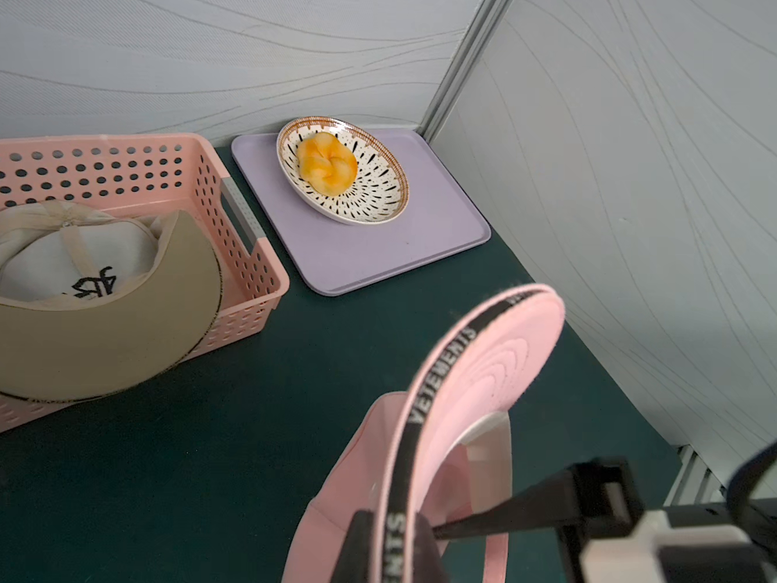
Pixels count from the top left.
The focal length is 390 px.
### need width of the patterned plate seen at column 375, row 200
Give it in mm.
approx. 203 millimetres

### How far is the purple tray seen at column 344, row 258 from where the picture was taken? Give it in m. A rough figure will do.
approx. 0.53 metres

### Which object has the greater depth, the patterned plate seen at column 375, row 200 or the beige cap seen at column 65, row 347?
the patterned plate

